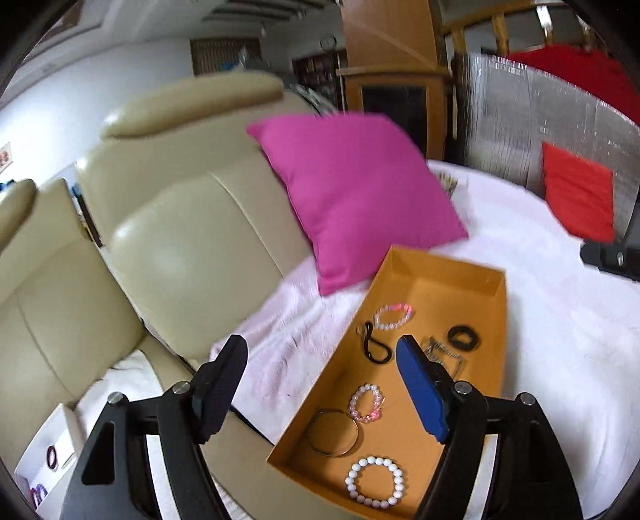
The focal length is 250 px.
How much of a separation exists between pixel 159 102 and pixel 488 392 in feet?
2.443

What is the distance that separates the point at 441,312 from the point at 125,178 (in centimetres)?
62.0

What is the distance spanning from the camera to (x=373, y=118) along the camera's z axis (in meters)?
0.487

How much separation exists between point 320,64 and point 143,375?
5541 millimetres

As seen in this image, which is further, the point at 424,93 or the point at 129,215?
the point at 424,93

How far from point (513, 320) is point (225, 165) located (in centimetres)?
60.0

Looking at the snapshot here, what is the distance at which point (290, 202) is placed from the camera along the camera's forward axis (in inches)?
17.92

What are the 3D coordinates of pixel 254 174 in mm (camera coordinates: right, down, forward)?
(-126, -195, 438)

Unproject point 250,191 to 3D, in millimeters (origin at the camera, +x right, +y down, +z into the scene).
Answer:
(-128, -154, 423)

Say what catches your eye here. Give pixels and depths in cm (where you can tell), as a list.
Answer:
- pink bead bracelet [366, 402]
- thin metal bangle [335, 433]
- orange box [460, 276]: 36.1 cm
- white bead bracelet [375, 482]
- black cord [376, 348]
- black ring-shaped band [464, 337]

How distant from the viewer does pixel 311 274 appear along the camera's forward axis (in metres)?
0.455

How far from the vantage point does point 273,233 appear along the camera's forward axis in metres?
0.433

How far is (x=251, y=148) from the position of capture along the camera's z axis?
47.5cm

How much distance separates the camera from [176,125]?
0.392 meters

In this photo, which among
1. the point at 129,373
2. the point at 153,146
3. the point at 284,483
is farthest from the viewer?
the point at 153,146

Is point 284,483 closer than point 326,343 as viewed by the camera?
Yes

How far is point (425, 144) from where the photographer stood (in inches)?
32.09

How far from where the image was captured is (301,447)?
238 mm
